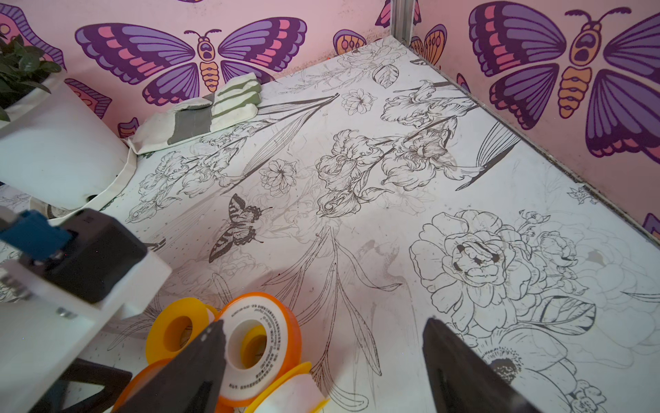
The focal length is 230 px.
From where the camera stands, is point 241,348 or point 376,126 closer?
point 241,348

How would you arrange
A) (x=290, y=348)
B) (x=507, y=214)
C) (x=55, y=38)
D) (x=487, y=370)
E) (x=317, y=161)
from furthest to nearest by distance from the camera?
1. (x=55, y=38)
2. (x=317, y=161)
3. (x=507, y=214)
4. (x=290, y=348)
5. (x=487, y=370)

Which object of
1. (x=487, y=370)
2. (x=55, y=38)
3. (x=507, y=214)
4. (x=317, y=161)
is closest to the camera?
(x=487, y=370)

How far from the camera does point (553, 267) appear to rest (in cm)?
20.3

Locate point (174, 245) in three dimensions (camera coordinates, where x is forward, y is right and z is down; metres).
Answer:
(0.295, -0.191, 0.051)

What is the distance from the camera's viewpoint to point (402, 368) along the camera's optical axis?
18.6 centimetres

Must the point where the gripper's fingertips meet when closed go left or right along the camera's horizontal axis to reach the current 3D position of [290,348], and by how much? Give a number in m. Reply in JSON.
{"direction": "left", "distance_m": 0.025}

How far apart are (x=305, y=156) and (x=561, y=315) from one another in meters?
0.302

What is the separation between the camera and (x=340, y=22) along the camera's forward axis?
1.552ft

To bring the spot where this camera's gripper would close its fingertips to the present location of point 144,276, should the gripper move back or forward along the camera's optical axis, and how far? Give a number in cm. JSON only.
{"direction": "forward", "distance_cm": 2.5}

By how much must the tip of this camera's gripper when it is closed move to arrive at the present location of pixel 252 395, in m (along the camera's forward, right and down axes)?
(0.061, -0.049, 0.071)

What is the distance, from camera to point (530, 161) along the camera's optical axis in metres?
0.262

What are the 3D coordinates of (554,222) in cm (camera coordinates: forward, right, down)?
(22.3, 22.2, 1.8)

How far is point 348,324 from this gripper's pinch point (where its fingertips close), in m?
0.128

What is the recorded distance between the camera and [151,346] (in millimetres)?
207

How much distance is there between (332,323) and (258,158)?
241mm

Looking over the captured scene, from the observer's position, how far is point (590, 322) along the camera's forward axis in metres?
0.179

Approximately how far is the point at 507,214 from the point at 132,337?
405 millimetres

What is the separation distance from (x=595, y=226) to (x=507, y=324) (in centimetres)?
12.7

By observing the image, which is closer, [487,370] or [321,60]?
[487,370]

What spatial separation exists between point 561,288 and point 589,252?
4.4 centimetres

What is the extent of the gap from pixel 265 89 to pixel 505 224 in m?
0.433

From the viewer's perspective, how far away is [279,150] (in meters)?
0.353

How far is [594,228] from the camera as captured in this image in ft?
0.700

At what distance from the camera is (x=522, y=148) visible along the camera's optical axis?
0.273m

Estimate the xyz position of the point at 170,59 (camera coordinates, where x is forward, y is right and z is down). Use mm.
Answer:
(431, -287, -248)

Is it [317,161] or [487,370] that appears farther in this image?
[317,161]
